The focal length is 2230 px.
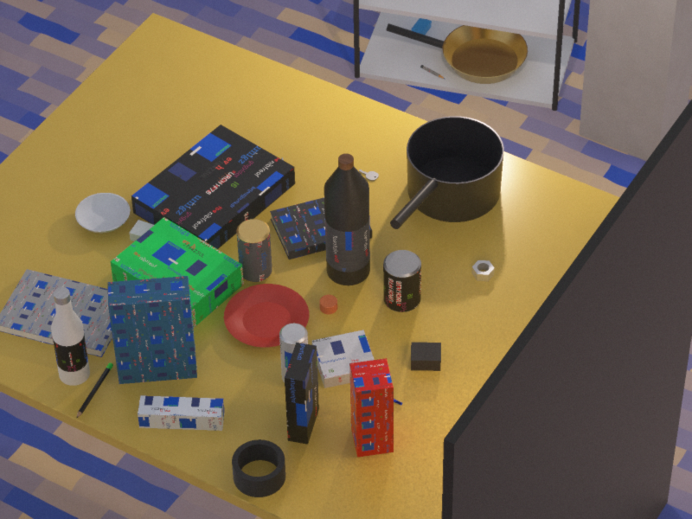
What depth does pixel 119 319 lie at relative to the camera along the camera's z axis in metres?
4.162

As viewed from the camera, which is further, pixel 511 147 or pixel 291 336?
pixel 511 147

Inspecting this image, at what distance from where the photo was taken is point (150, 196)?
15.009 feet

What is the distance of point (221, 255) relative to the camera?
14.578 feet

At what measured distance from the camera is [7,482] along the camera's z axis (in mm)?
5305

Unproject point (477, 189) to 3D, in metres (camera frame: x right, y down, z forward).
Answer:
(0.266, -0.142, 4.524)

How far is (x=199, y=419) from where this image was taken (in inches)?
165.00

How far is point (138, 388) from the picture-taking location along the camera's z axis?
4.288 metres

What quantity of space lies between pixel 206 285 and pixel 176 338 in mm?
205

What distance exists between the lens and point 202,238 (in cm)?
449.1

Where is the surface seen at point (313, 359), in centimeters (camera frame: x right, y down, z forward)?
(-6.0, 18.4, 410.2)

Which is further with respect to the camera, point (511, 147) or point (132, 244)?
point (511, 147)

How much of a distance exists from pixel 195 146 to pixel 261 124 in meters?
0.189

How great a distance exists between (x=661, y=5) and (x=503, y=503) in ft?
6.648

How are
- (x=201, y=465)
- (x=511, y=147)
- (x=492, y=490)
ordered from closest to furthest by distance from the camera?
1. (x=492, y=490)
2. (x=201, y=465)
3. (x=511, y=147)

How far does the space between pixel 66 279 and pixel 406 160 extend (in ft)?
2.422

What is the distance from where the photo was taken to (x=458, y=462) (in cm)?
365.6
